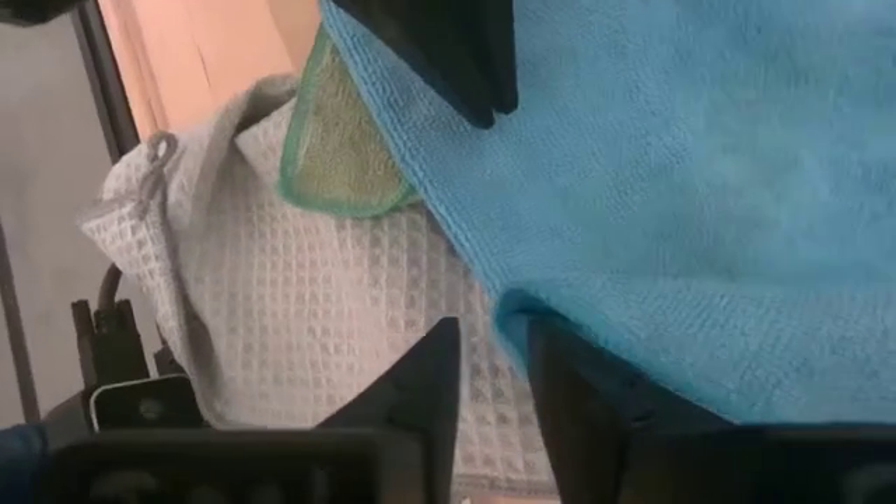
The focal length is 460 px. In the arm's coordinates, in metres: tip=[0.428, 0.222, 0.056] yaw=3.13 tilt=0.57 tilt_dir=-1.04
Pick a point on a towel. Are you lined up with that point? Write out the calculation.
Towel: pixel (343, 181)
Where the gripper would land: (511, 327)
Gap right in the image ~ -0.063 m
Gap up in the image ~ 0.051 m
Image right, in the arm's axes = (cos(yaw), sin(yaw)) = (cos(3.13), sin(3.13)) = (-1.000, 0.012)
Image up, in the arm's axes = (-sin(yaw), cos(yaw)) = (-0.012, -1.000)
Move = gap right * image right + gap up * image up = -0.063 * (-1.000, 0.012) + 0.051 * (-0.012, -1.000) = (0.062, -0.052) m
Goal = tip + move = (0.428, 0.222) + (0.062, -0.052) = (0.490, 0.170) m
Distance to move = sqrt(0.062**2 + (-0.052)**2) = 0.081 m
Lined up (within 0.02 m)? 0.081 >= 0.02, so no
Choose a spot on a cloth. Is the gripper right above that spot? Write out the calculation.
Cloth: pixel (664, 207)
Where the gripper would land: (511, 327)
Gap right in the image ~ 0.045 m
Gap up in the image ~ 0.037 m
Image right, in the arm's axes = (cos(yaw), sin(yaw)) = (cos(3.13), sin(3.13)) = (-1.000, 0.012)
Image up, in the arm's axes = (-sin(yaw), cos(yaw)) = (-0.012, -1.000)
Move = gap right * image right + gap up * image up = 0.045 * (-1.000, 0.012) + 0.037 * (-0.012, -1.000) = (-0.045, -0.036) m
Goal = tip + move = (0.428, 0.222) + (-0.045, -0.036) = (0.383, 0.186) m
Distance to move = sqrt((-0.045)**2 + (-0.036)**2) = 0.058 m
Lined up (within 0.02 m)? 0.058 >= 0.02, so no
